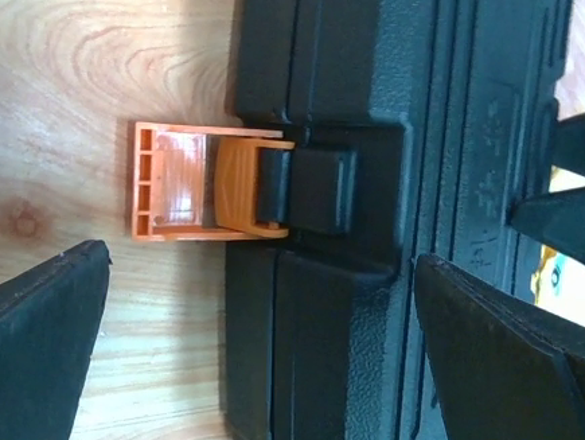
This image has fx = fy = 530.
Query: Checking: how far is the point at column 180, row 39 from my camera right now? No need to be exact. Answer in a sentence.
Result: The camera is 6in from the point at column 180, row 39.
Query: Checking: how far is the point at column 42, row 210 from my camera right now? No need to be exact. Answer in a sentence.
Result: The camera is 6in from the point at column 42, row 210.
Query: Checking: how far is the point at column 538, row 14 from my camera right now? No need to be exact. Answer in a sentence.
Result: The camera is 8in from the point at column 538, row 14.
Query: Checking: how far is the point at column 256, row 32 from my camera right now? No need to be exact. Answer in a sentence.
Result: The camera is 7in from the point at column 256, row 32.
